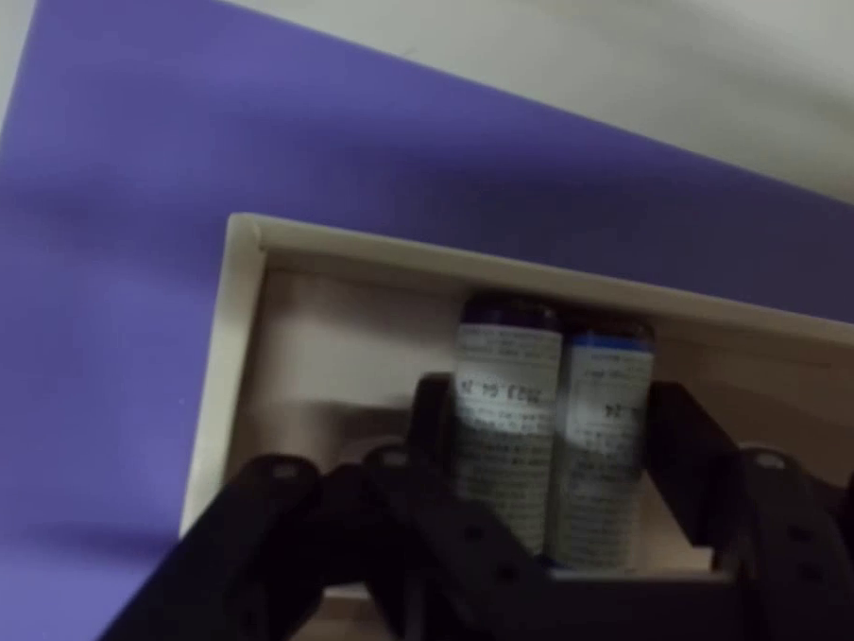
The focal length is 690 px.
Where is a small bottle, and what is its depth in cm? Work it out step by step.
Pixel: (510, 338)
Edge pixels: (455, 418), (554, 426)
Apparent span = sqrt((554 - 455)**2 + (426 - 418)**2) = 99 px
Real span ~ 2.2 cm
Distance = focal length * real span / apparent span = 690 * 2.2 / 99 = 15.3 cm
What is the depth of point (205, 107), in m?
0.16
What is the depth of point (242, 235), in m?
0.15
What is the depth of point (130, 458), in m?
0.16
